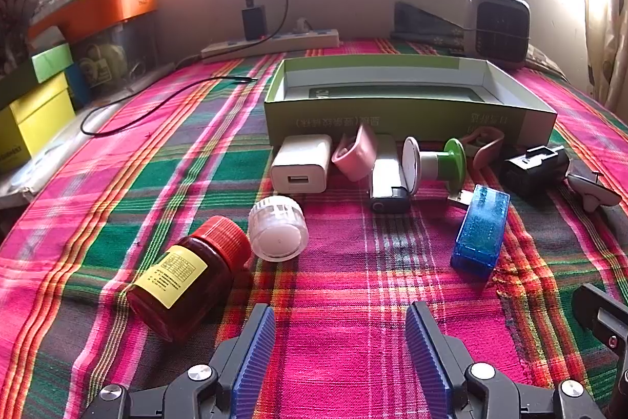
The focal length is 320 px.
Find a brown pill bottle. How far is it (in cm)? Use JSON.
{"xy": [190, 280], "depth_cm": 10.9}
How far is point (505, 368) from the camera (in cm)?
10.5
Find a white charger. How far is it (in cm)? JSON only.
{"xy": [301, 162], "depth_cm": 17.6}
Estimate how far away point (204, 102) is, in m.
0.32
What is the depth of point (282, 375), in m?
0.11
